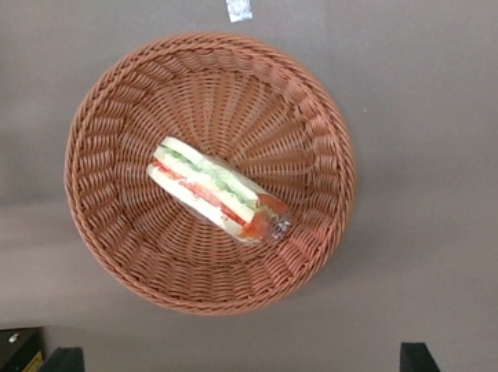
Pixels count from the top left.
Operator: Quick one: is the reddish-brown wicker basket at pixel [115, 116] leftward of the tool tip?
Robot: yes
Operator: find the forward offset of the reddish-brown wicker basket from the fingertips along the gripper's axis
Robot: Estimated 0.410 m.
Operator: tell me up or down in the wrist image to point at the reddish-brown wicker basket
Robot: Shift up, then it points at the reddish-brown wicker basket.
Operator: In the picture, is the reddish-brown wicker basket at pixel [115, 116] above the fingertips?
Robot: Yes.
